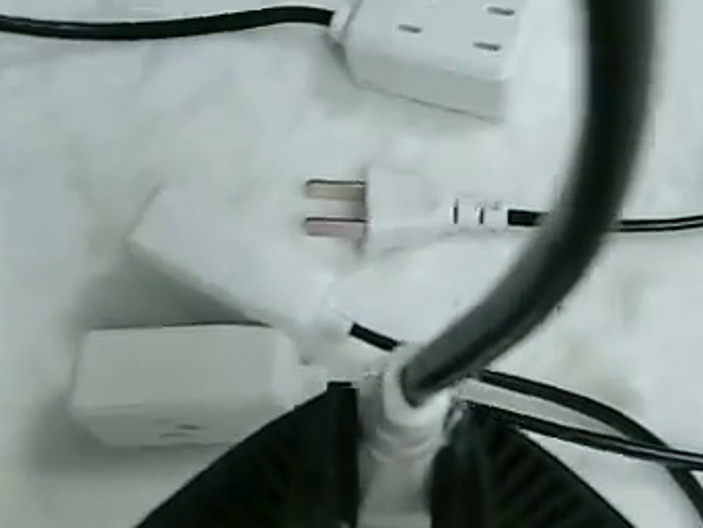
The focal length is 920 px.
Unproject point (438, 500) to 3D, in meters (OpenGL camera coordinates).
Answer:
(0.012, -0.033, -0.127)

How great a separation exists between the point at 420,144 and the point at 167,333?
9.0 centimetres

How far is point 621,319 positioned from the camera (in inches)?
9.02

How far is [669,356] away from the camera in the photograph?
0.223m

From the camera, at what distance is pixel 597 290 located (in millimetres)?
233

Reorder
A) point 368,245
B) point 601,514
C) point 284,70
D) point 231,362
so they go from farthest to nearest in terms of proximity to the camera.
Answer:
1. point 284,70
2. point 368,245
3. point 231,362
4. point 601,514

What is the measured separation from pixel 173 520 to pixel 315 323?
112mm

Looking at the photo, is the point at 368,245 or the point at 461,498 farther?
the point at 368,245

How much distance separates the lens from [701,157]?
245 millimetres

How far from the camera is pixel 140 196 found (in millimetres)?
266

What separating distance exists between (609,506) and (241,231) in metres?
0.133

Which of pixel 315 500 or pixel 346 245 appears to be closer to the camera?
pixel 315 500

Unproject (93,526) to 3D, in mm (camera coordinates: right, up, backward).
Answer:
(-61, -63, -227)

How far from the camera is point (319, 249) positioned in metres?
0.250

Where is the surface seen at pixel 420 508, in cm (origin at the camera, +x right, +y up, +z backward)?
(1.0, -3.5, -13.0)

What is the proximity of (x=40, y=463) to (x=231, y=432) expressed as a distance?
2.14 inches

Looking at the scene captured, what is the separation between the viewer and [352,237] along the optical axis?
250 millimetres

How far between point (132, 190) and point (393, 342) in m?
0.090

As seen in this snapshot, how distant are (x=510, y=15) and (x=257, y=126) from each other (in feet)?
0.254

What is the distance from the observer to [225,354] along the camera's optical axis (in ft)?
0.691

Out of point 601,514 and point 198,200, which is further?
point 198,200

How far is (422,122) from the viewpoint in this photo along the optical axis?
10.34 inches

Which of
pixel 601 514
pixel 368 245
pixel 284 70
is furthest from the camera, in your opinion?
pixel 284 70
